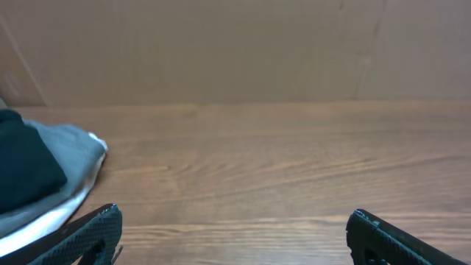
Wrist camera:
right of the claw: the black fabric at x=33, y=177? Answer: No
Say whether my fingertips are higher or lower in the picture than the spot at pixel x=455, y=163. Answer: Lower
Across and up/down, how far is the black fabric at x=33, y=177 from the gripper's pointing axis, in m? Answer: Left by 0.232 meters, down by 0.093 meters
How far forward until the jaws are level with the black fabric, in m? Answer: 0.149 meters
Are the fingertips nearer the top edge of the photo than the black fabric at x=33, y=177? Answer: No
